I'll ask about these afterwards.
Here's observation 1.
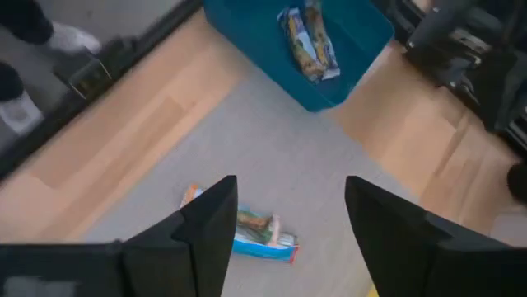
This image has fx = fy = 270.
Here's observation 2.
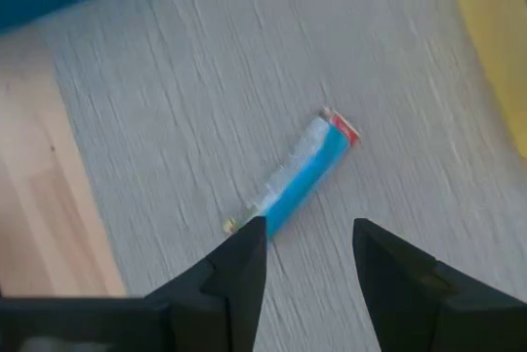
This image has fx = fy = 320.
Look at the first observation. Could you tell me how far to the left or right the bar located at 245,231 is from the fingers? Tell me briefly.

Should be 3.3cm to the left.

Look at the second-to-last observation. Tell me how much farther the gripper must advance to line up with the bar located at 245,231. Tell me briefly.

Close to 18.5cm.

